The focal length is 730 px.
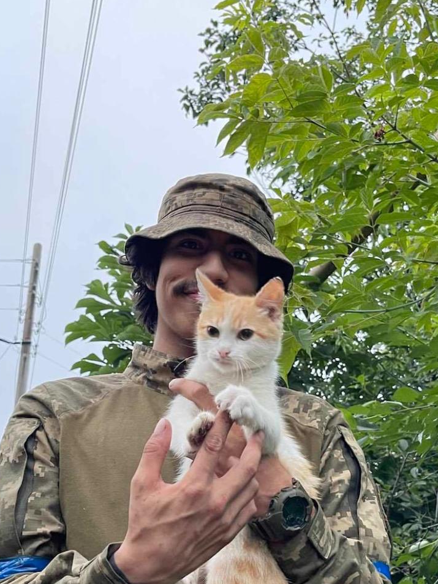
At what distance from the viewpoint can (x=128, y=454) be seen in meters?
2.00

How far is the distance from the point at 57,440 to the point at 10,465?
0.52 ft

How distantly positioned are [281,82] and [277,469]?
1.40m

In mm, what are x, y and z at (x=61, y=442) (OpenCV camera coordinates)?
(-437, 420, 2007)

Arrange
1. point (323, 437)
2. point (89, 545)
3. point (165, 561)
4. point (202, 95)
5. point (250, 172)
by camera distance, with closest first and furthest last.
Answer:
point (165, 561), point (89, 545), point (323, 437), point (250, 172), point (202, 95)

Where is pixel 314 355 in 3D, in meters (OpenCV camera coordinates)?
(0.61, 0.41, 4.61)

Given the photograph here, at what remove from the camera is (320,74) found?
8.22 feet

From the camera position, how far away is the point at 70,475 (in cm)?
194

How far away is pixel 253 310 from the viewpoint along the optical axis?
2.41 m

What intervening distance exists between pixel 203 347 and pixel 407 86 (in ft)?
3.66

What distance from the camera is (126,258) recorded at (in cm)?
263

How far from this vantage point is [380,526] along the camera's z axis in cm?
206

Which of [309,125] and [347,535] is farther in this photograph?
[309,125]

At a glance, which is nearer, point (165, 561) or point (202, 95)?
point (165, 561)

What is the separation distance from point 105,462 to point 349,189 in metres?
1.51

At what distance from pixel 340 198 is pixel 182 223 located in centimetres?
104

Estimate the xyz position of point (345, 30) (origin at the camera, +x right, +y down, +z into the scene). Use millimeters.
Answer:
(1324, -2715, 7782)

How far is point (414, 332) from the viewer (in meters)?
3.30

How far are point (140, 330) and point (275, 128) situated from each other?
1.78m

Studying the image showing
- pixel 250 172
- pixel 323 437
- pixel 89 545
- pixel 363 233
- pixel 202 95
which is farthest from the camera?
pixel 202 95

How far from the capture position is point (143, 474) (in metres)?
1.60

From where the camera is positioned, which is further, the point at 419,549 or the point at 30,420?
the point at 419,549

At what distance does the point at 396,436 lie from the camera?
9.44 ft
